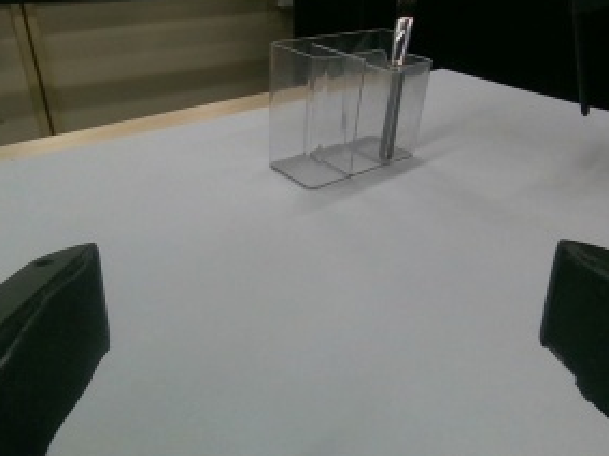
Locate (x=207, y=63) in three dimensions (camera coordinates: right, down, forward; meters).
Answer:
(-0.351, -0.594, 1.669)

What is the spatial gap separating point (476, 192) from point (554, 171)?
0.10 metres

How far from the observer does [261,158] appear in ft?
1.34

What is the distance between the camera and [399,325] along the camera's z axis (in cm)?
24.7

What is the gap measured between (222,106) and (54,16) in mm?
1048

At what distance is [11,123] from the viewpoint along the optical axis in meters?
1.34

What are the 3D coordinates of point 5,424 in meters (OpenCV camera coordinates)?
(-0.040, 0.026, 0.060)

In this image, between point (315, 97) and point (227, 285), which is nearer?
point (227, 285)

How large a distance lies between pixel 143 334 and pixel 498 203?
27.8 centimetres

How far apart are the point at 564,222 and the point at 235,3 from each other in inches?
62.24

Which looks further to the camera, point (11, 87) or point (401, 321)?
point (11, 87)

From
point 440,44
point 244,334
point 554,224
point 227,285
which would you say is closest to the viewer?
point 244,334

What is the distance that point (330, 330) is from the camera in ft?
0.79

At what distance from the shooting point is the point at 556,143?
48.0cm

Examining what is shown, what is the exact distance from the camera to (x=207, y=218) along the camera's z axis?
12.71 inches

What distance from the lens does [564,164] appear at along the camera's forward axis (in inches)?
17.12

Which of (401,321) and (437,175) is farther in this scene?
(437,175)

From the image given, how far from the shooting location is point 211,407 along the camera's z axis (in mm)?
197

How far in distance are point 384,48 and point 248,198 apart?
0.19m

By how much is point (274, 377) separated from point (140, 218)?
162 millimetres

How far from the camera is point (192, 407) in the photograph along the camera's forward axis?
0.643ft

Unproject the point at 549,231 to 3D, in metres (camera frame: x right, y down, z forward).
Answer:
(0.172, 0.002, 0.337)

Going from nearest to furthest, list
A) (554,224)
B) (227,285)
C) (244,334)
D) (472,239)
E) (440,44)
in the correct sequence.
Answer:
(244,334) < (227,285) < (472,239) < (554,224) < (440,44)
